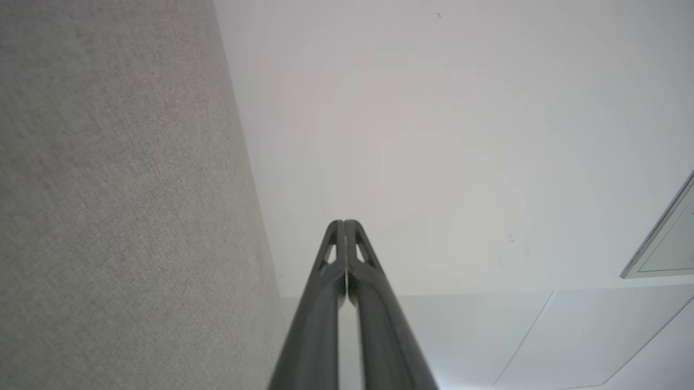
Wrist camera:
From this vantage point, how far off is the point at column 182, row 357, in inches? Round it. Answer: Roughly 9 in.
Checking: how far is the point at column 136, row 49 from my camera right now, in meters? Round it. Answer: It's 0.19 m away.
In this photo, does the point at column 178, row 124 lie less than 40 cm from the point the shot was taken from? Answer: yes
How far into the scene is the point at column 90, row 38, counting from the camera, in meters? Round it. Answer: It's 0.15 m away.
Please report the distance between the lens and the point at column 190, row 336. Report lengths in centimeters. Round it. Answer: Roughly 24 cm from the viewpoint.
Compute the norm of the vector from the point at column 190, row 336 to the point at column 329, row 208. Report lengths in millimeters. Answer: Estimated: 468 mm.
